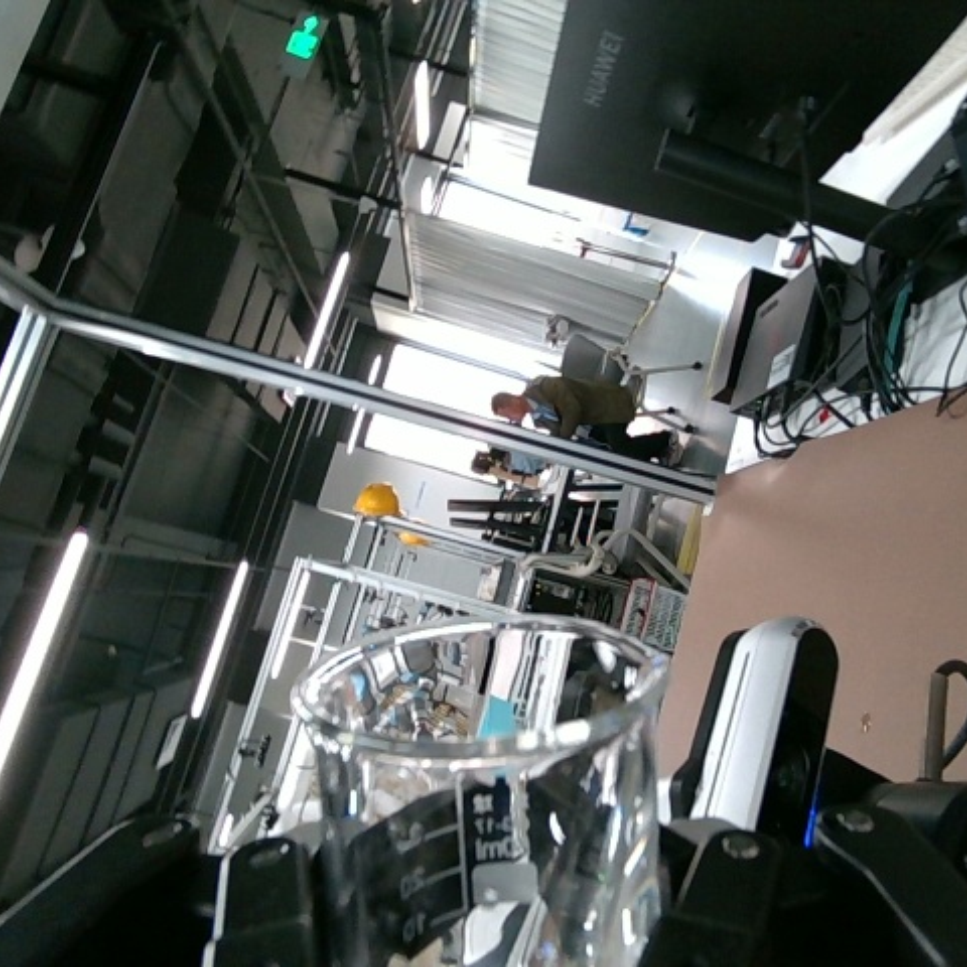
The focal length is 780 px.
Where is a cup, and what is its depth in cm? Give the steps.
Pixel: (486, 746)
Opposite edges: (321, 790), (655, 790)
Size in pixels = 655 - 321 = 334 px
Physical size ≈ 4.4 cm
Distance from the camera = focal length · physical size / size in pixels = 780 · 4.4 / 334 = 10.3 cm
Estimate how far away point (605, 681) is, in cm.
12.4
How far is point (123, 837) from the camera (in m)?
0.099
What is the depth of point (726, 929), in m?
0.088
